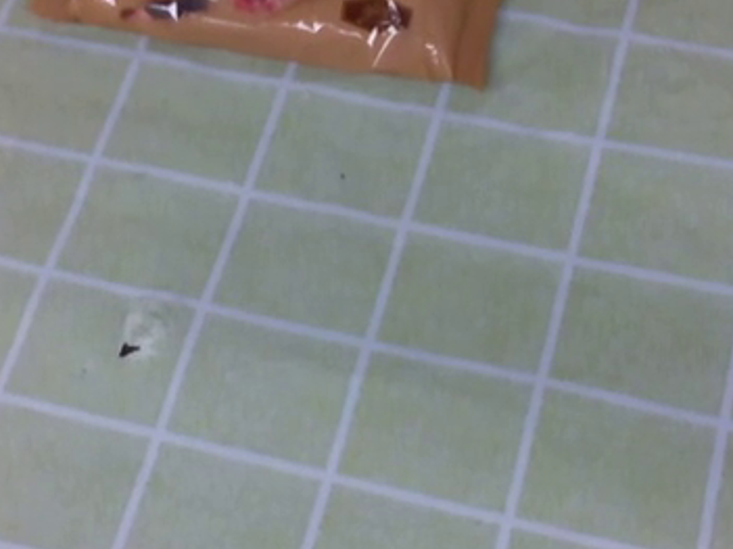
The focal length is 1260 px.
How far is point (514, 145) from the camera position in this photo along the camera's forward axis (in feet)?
1.236

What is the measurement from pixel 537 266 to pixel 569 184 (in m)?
0.028

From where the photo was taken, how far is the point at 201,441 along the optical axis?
0.335 meters

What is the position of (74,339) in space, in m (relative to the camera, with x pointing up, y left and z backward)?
(-0.018, 0.082, -0.352)

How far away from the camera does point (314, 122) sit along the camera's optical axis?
0.384 m

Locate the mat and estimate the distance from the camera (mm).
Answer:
(550,368), 341 mm

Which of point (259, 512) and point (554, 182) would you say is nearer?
point (259, 512)

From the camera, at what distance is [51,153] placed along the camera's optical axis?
0.383 meters

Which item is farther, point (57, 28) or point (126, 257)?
point (57, 28)

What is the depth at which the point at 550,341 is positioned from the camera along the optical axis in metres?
0.345

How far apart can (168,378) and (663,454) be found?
0.438 ft

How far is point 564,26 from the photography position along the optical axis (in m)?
0.397

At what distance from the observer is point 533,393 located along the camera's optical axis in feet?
1.107

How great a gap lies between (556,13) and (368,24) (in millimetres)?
61

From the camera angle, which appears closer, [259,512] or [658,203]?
[259,512]

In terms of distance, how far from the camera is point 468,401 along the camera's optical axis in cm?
33.7

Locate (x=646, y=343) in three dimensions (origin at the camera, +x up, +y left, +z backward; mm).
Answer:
(-19, -75, -343)

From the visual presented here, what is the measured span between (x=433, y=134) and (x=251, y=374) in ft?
0.304
